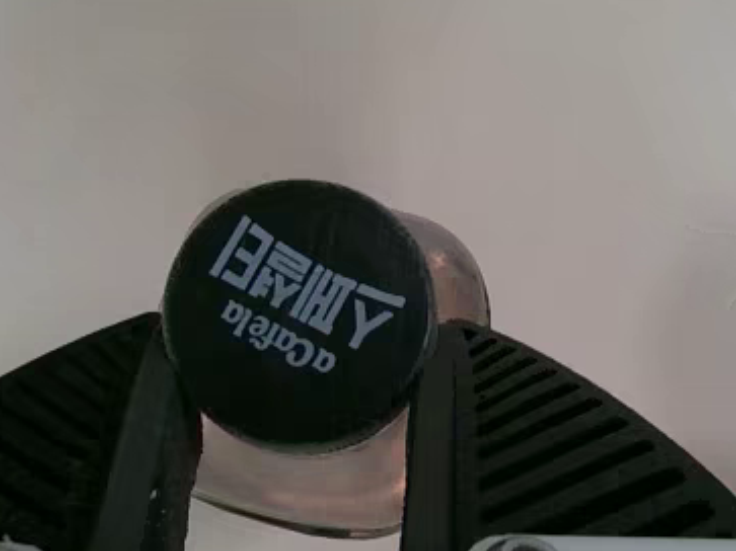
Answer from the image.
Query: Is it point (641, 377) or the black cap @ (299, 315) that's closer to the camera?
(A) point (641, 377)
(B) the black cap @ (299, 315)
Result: (B) the black cap @ (299, 315)
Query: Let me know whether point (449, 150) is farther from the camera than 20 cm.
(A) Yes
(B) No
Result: (A) Yes
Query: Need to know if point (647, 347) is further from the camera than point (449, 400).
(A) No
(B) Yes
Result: (B) Yes
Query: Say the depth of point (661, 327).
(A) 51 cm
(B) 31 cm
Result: (B) 31 cm
